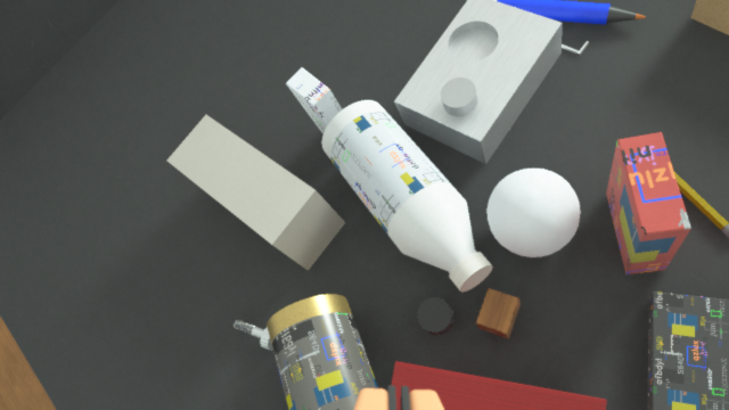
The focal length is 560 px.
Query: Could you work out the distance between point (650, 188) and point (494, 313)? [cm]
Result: Approx. 13.8cm.
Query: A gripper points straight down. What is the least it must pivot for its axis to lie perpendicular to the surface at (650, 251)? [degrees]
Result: Approx. 90 deg.
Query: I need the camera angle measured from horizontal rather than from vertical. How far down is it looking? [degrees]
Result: Approx. 61 deg.
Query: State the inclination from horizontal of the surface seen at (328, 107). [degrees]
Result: Approx. 90 deg.
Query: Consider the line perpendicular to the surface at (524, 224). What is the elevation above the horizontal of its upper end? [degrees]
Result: Approx. 52 deg.
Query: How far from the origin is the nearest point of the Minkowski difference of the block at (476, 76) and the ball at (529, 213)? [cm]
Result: Approx. 3.8cm.
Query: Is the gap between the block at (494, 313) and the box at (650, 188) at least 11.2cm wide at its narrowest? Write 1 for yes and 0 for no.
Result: 0
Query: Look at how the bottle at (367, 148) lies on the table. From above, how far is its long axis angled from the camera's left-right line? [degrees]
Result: Approx. 56 deg.
